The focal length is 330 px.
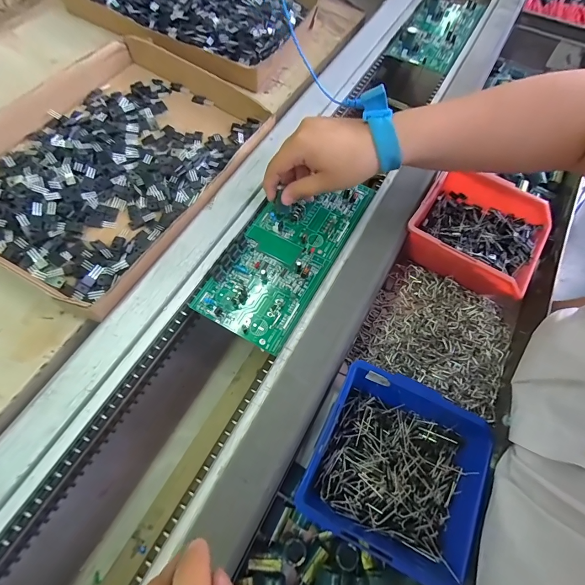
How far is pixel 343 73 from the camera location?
0.47m

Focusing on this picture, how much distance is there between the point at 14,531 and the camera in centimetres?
23.3

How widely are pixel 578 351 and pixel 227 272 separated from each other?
286mm

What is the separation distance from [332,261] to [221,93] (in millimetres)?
275

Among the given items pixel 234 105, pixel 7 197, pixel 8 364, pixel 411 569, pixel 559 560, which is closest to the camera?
pixel 559 560

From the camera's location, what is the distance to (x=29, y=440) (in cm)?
24.3

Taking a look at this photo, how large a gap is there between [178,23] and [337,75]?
9.29 inches

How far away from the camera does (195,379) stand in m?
0.39

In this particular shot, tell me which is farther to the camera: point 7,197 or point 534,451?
point 7,197

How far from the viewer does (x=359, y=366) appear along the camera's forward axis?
0.27 m

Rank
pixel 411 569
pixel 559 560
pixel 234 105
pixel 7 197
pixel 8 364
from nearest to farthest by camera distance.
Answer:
1. pixel 559 560
2. pixel 411 569
3. pixel 8 364
4. pixel 7 197
5. pixel 234 105

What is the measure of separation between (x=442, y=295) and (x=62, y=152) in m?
0.44

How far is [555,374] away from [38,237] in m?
0.45

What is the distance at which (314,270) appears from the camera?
0.33 metres

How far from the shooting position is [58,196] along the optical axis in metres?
0.33

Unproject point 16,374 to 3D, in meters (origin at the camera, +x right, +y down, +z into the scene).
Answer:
(-0.237, 0.070, 0.281)

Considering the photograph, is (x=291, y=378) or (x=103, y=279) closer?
(x=291, y=378)

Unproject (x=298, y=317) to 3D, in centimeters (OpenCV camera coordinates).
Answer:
(0.5, 2.4, 30.7)

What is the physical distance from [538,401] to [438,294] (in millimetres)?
151

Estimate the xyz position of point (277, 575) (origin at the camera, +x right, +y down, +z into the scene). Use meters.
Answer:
(-0.011, 0.218, 0.254)

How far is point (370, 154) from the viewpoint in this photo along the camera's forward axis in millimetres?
285

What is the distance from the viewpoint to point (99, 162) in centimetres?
35.0

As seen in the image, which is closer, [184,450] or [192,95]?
[184,450]
